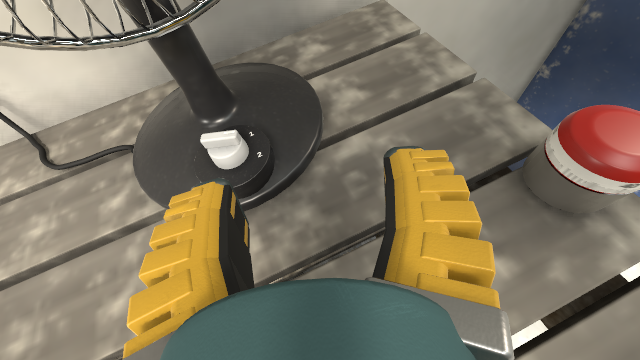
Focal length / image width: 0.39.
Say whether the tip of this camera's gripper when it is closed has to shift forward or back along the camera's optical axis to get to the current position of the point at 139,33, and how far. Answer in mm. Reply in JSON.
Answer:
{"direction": "forward", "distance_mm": 39}

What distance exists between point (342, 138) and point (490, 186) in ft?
0.479

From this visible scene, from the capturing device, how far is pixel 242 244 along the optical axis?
0.106 meters

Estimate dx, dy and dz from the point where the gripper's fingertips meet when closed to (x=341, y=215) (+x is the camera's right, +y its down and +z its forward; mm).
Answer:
(23, 21, 110)

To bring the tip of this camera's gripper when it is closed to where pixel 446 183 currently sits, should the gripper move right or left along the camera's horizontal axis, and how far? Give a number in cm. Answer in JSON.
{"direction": "right", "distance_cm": 4.5}

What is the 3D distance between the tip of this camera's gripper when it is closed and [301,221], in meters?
0.116

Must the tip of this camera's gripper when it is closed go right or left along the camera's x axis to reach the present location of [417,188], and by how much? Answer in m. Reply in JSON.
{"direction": "right", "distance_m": 0.036}

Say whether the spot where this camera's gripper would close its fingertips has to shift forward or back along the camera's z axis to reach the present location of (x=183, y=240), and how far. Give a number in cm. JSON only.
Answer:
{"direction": "back", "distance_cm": 3.2}

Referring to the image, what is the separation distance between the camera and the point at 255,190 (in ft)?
0.754

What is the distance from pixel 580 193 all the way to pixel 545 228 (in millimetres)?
35

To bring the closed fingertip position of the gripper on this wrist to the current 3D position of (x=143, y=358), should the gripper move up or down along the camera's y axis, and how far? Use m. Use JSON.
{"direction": "down", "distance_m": 0.027}

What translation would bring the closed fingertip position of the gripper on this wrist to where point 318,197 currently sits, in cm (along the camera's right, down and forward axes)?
(0.2, 0.6, 12.2)

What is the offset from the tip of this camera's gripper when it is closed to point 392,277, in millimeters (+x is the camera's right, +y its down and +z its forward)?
(21, 13, -55)

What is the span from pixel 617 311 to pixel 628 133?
11.5 centimetres

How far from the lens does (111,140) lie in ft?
1.032

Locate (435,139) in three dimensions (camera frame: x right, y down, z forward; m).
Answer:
(0.113, -0.040, 0.256)

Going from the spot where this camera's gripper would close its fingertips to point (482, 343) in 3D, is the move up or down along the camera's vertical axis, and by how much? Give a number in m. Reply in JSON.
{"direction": "down", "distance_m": 0.019}

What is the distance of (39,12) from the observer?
0.275 m

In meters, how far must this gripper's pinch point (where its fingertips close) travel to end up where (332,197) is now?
0.121

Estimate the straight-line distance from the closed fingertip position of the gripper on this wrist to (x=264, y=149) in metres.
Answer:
0.126
